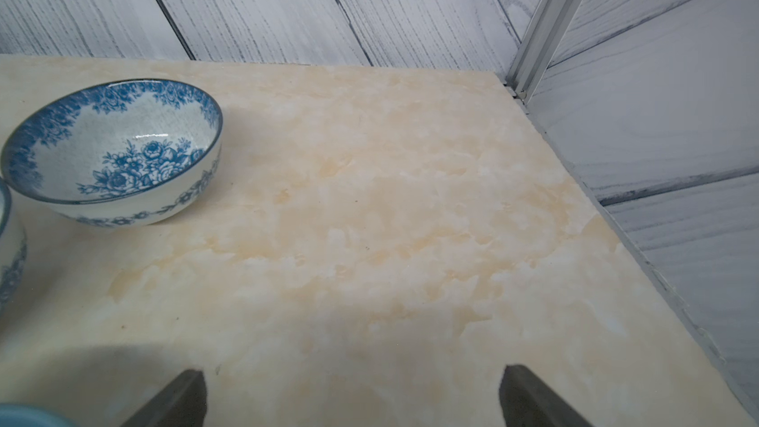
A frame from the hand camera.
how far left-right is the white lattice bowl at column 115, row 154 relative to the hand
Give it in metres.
0.180 m to the left, approximately.
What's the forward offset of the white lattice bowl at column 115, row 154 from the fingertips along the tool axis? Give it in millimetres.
That'd be 154 mm.
